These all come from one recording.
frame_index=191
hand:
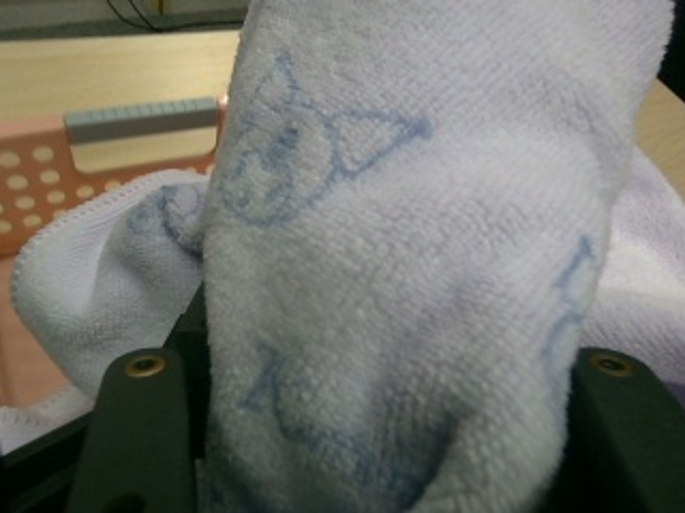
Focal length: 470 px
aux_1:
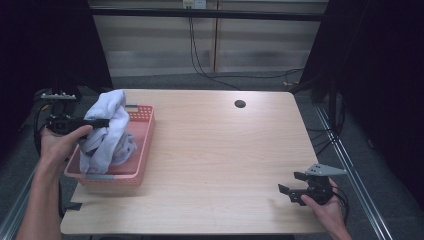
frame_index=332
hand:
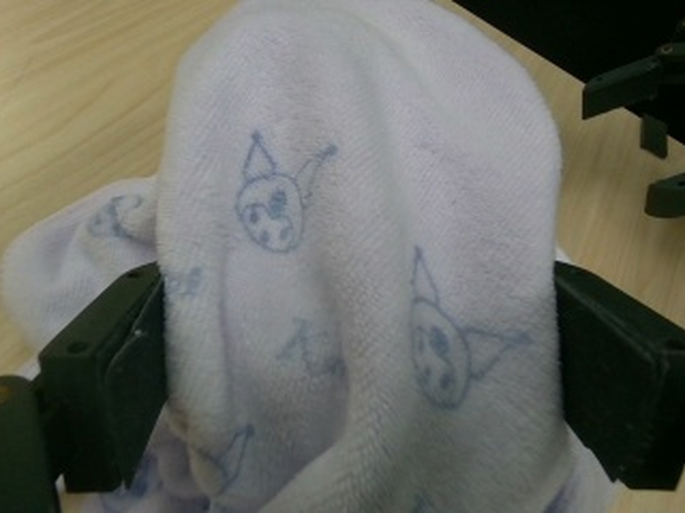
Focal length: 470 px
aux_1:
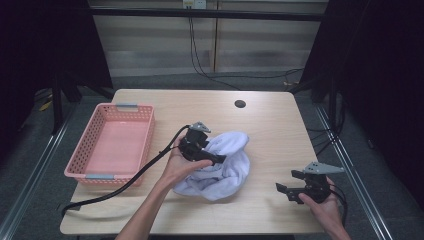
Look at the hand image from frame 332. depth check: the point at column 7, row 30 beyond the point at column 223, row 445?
yes
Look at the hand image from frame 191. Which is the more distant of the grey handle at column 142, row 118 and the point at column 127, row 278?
the grey handle at column 142, row 118
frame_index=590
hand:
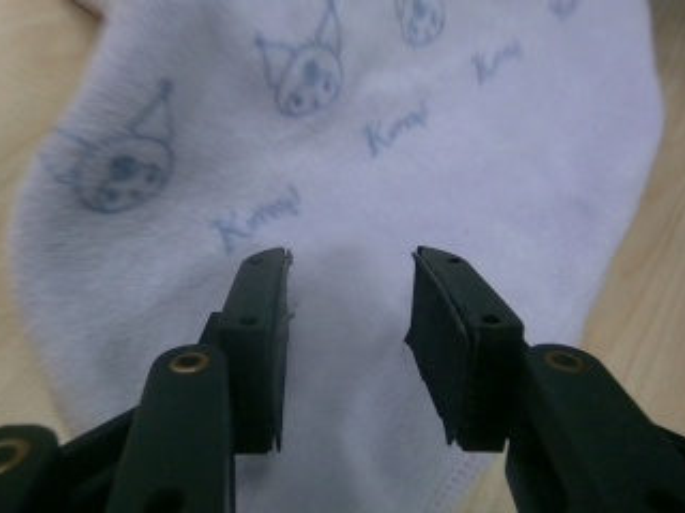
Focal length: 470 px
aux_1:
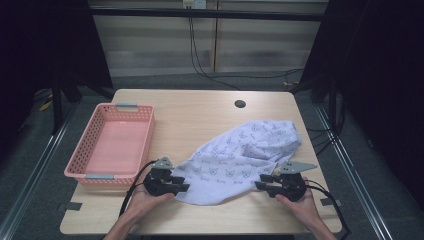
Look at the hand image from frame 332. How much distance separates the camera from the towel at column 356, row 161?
8.2 cm
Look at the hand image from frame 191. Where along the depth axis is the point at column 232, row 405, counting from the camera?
7.3 cm
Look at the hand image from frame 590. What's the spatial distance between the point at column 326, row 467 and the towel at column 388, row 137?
10.6 cm
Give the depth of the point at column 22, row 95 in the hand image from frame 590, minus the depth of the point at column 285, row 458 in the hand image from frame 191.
6.1 cm
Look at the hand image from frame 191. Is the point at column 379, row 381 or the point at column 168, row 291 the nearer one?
the point at column 379, row 381
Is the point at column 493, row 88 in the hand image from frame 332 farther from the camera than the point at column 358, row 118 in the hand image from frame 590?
no
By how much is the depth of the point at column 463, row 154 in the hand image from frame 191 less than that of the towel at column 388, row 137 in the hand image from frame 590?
8.7 cm
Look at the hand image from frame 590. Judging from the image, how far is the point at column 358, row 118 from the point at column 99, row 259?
9.3 cm
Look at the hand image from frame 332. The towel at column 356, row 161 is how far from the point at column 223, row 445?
5.9 cm
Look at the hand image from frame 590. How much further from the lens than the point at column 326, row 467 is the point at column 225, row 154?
2.2 cm
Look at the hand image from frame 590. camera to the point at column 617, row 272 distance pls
17.5 cm
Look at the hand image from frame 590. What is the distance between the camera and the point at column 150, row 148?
9.9 cm
